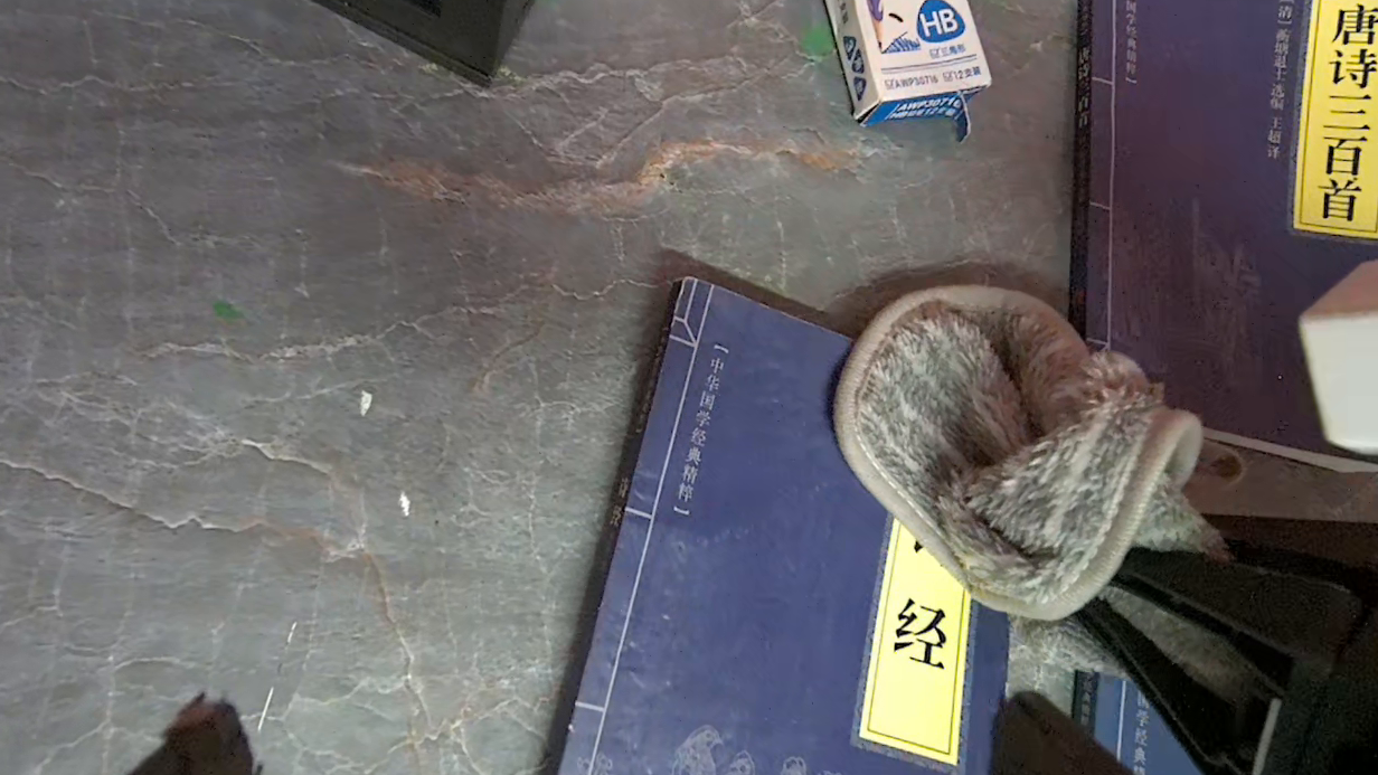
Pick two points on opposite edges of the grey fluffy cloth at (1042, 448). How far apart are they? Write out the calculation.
Actual span ≈ 8.1 cm
Endpoints: (916, 546), (1143, 371)
Apparent span = sqrt((1143 - 916)^2 + (546 - 371)^2) = 287 px
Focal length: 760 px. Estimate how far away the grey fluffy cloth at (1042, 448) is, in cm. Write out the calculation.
Depth = focal length * actual span / apparent span = 760 * 8.1 / 287 = 21.4 cm
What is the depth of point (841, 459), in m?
0.234
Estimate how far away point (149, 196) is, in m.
0.211
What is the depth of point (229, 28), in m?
0.225
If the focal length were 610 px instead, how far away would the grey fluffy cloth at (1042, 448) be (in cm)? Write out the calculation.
Depth = focal length * actual span / apparent span = 610 * 8.1 / 287 = 17.2 cm
